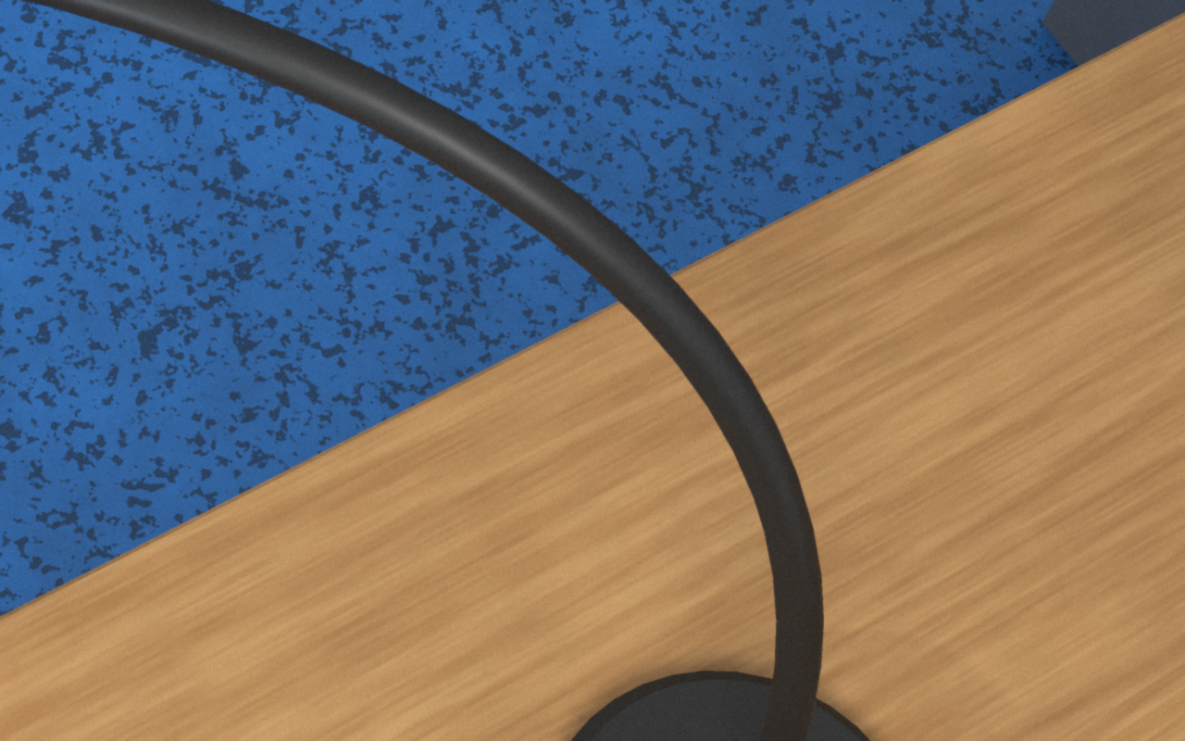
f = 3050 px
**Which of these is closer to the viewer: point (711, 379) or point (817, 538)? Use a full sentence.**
Of point (711, 379) and point (817, 538), the lower depth value goes to point (711, 379).

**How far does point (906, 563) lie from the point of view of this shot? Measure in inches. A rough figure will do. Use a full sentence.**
In camera coordinates, point (906, 563) has a depth of 36 inches.

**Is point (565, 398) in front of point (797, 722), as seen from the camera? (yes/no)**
No.

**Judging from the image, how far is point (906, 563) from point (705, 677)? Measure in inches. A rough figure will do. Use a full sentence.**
The distance of point (906, 563) from point (705, 677) is about 3 inches.

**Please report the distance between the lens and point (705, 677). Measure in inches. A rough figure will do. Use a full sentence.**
Seen from the camera, point (705, 677) lies at a depth of 34 inches.

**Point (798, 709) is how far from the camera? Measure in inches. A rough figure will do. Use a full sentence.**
Along the camera's viewing axis, point (798, 709) is 30 inches out.

